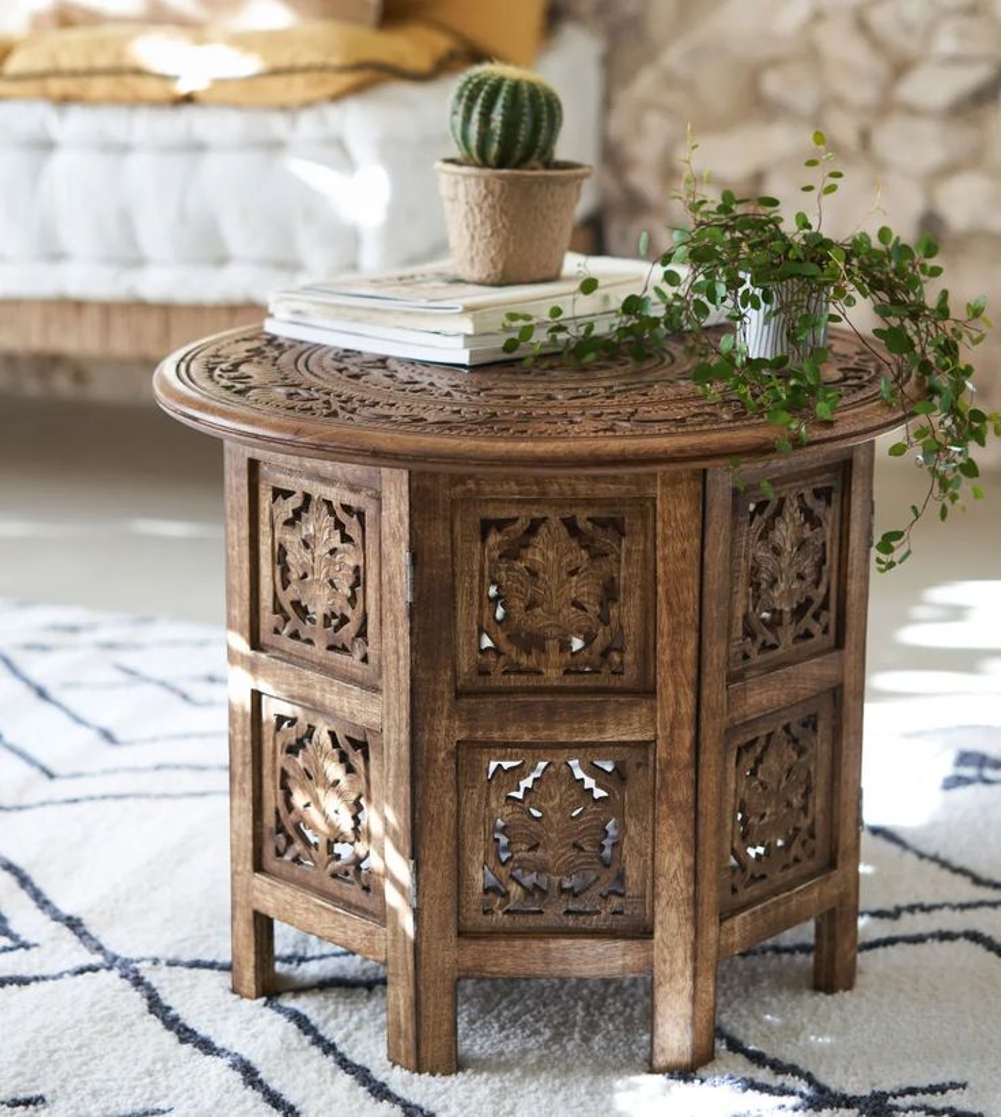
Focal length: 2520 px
**Question:** Work out how long the magazine on table at 453,299 is.
**Answer:** Somewhere around 0.29 meters.

**Question:** Is the terracotta plant pot at 509,219 small enough across to fit a 0.19 meters opening?
**Answer:** Yes.

**Question:** Quick check: width of the ribbed white pot at 784,321?
**Answer:** Approximately 0.07 meters.

**Question:** How wide is the carved wooden side table at 537,672 from the gripper's point of view?
**Answer:** Best guess: 0.62 meters.

**Question:** Depth reading at the carved wooden side table at 537,672?
**Answer:** About 1.73 meters.

